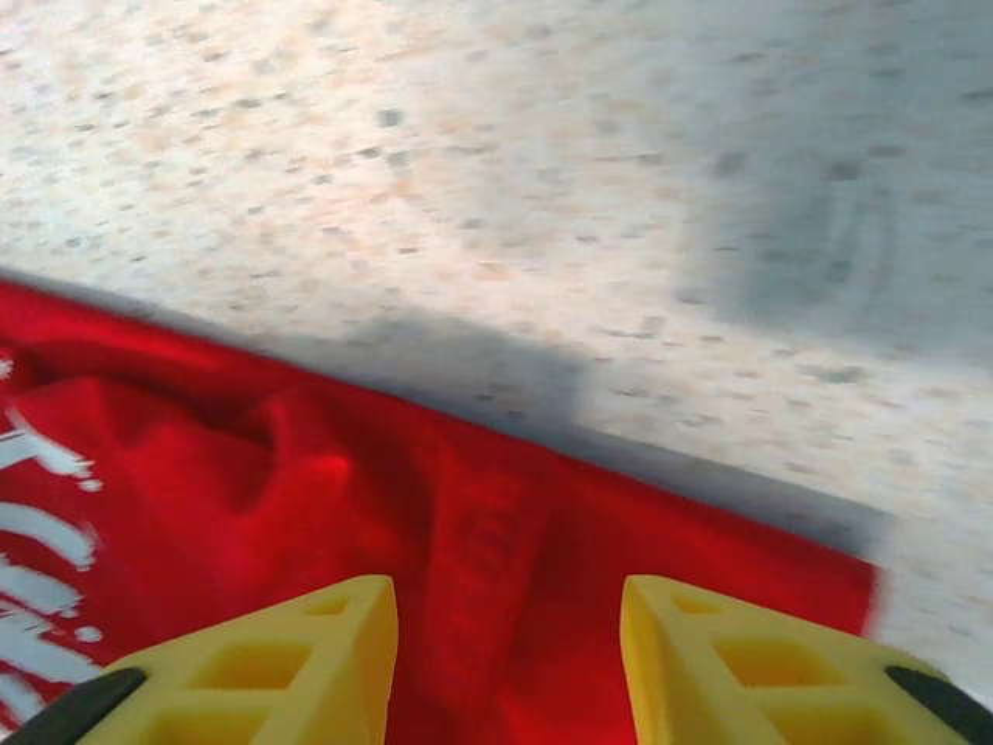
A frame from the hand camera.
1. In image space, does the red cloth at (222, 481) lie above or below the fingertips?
Above
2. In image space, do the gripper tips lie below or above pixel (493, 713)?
Above
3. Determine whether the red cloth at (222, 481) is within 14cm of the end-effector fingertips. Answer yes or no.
Yes
